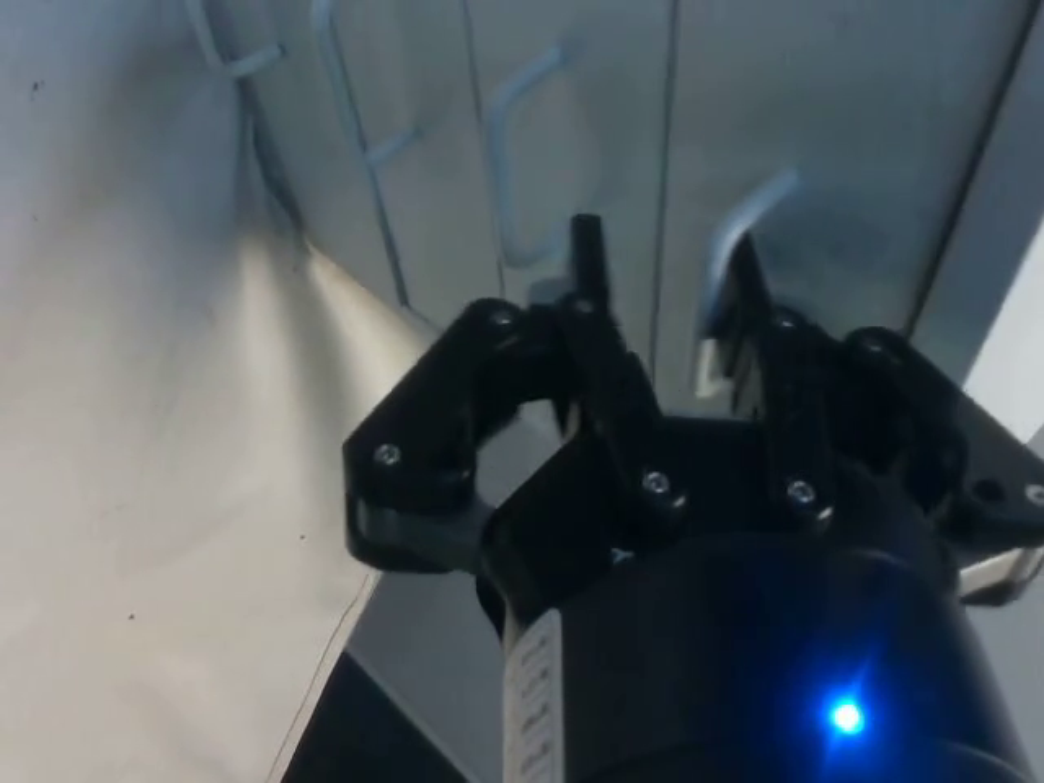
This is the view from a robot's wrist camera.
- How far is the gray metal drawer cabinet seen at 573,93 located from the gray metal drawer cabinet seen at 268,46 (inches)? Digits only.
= 6.8
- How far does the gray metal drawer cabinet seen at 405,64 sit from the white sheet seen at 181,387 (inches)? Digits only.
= 10.3
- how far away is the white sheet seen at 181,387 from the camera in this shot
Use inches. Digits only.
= 20.7
